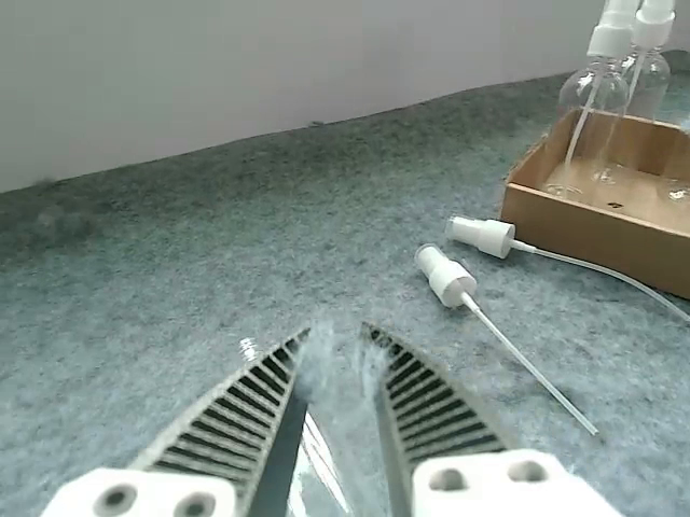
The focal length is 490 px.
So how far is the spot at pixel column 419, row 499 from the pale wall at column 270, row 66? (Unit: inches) 16.9in
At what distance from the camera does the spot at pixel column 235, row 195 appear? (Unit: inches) 15.4in
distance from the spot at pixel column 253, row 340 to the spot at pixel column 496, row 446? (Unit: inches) 8.0in
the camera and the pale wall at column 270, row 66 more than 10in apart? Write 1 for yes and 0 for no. 1
